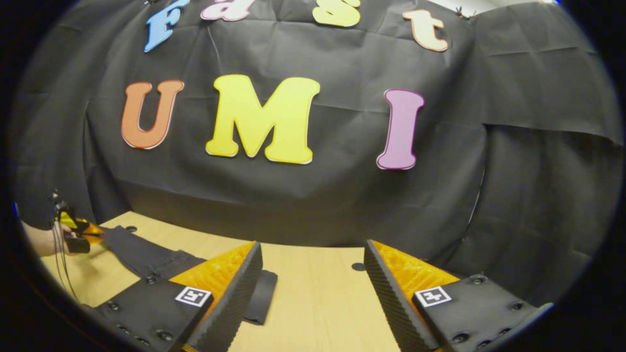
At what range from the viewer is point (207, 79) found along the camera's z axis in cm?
57.9

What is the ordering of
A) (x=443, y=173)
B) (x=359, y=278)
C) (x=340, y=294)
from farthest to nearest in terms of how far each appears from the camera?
(x=443, y=173), (x=359, y=278), (x=340, y=294)

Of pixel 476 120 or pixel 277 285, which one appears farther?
pixel 476 120

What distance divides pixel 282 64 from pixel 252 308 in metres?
0.813

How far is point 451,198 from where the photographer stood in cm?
72.5

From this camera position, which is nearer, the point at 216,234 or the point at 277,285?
the point at 277,285

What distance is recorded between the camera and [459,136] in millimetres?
682

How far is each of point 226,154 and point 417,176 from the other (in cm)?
68.4

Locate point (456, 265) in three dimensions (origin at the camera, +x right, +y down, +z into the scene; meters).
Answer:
(0.697, 0.517, 0.751)

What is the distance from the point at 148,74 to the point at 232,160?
1.829ft

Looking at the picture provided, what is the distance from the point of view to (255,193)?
0.662m

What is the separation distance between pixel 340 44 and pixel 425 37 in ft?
1.292

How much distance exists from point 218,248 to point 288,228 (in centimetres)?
27.2

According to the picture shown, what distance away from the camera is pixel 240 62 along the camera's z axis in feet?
1.894

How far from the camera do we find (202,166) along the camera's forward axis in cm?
63.0

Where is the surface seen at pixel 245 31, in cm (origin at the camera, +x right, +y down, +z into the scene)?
(-25.0, -58.9, 55.3)

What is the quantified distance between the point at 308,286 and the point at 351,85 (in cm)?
72.6

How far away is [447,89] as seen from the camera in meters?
0.638

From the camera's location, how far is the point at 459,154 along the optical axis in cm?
69.8

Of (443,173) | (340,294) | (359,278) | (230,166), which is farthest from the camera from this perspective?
(443,173)

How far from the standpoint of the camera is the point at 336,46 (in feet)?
1.973

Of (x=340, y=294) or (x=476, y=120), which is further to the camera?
(x=476, y=120)

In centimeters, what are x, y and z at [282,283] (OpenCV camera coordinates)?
(-8.6, 34.9, 51.2)
